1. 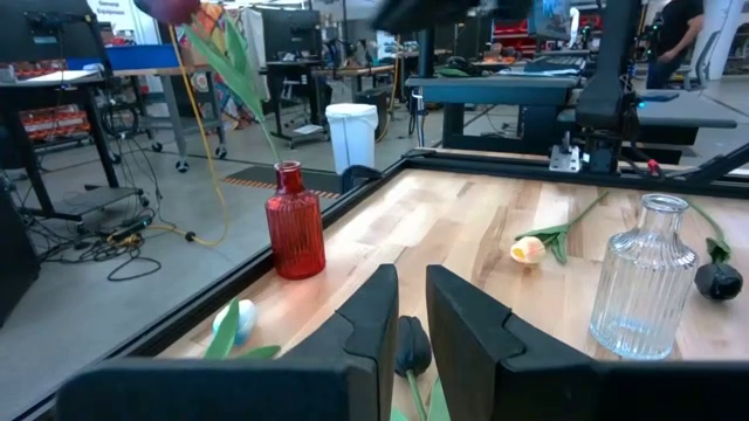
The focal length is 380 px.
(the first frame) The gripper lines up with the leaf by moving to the left.
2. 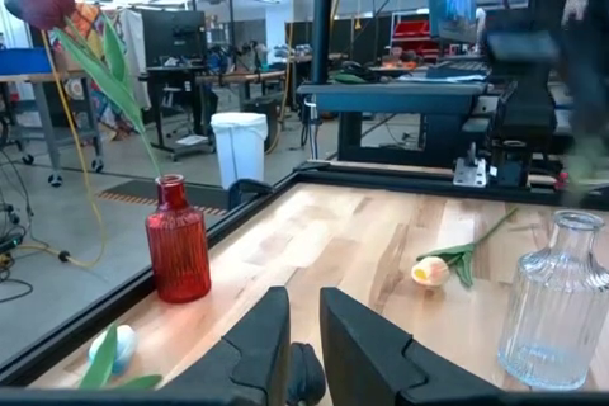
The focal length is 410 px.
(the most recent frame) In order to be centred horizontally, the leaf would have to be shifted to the right.
